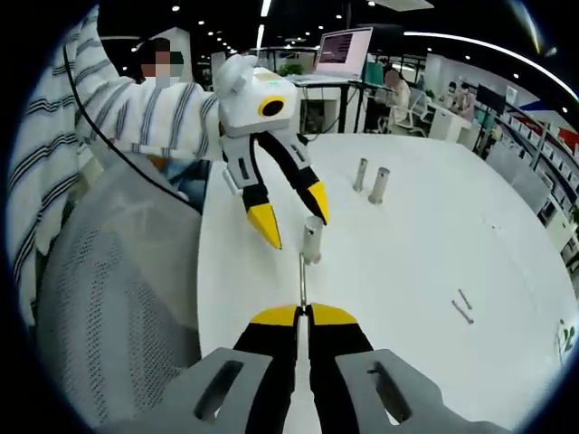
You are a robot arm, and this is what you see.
Q1. I'd like the distance from the camera to the spot at (327, 240).
[A] 258 millimetres [B] 85 millimetres [C] 148 millimetres
A1. A

Q2. whats closer to the camera the spot at (340, 265) or the spot at (362, 171)
[A] the spot at (362, 171) [B] the spot at (340, 265)
A2. B

Q3. So how far away from us is the spot at (318, 107) in this picture?
[A] 1909 millimetres [B] 3581 millimetres [C] 1017 millimetres [D] 6718 millimetres
A3. A

Q4. When you look at this picture and think about how far things are from the camera, which would you say is nearer, the spot at (355, 208) or the spot at (269, 279)?
[A] the spot at (355, 208) [B] the spot at (269, 279)
A4. B

Q5. Depth estimate for the spot at (280, 268), please.
[A] 226 millimetres [B] 421 millimetres
A5. A

